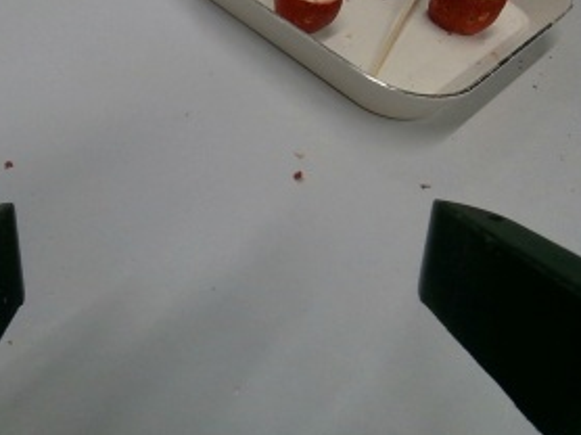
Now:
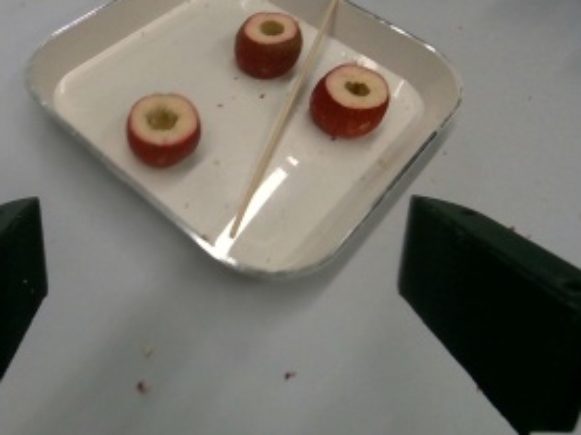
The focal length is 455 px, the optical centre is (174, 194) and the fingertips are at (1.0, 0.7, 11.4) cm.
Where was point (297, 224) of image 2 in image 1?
[423, 86]
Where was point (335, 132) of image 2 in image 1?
[452, 28]
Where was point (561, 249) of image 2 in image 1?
out of view
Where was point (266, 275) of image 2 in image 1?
[412, 94]
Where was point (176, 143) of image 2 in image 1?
[325, 3]
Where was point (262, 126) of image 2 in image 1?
[386, 18]
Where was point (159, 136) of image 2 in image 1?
out of view
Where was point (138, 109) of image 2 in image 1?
out of view
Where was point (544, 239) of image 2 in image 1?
out of view
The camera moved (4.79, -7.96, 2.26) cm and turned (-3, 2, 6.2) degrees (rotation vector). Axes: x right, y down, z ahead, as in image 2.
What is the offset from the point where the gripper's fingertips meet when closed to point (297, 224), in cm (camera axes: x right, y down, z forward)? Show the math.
In image 1: (423, 86)
Lens distortion: small
Without the rotation = (423, 86) rotated by (3, -2, -6.2) degrees = (392, 37)
Disparity in y = 37 − 224 = -187 px
Pixels from centre = 37 − 194 = -157 px
Depth = (focal length × move down − pixels from centre × move ahead) ÷ disparity = (455 × (-7.96) − (-157) × 2.26) ÷ (-187) = (-3621.8 − (-354.82)) ÷ (-187) = -3266.98 ÷ (-187) = 17.5 cm
Right of the camera = (x − centre x) × depth ÷ focal length = (297 − 174) × 17.5 ÷ 455 = 4.7 cm
Down from the camera = (y − centre y) × depth ÷ focal length = (224 − 194) × 17.5 ÷ 455 = 1.2 cm
Offset = (right, down, depth) − fingertips = (4.7, 1.2, 17.5) − (1.0, 0.7, 11.4) = (3.7, 0.5, 6.1) cm
Would closing now pinch that exact spot? no
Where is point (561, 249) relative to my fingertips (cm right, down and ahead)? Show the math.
In image 1: out of view, so can't triangulate
Depth ≈ 17.4 cm
Right of the camera ≈ 15.0 cm
Down from the camera ≈ 2.1 cm
Offset = (right, down, depth) − fingertips = (15.0, 2.1, 17.4) − (1.0, 0.7, 11.4) = (14.0, 1.4, 6.0) cm
Would closing now pinch that exact spot? no
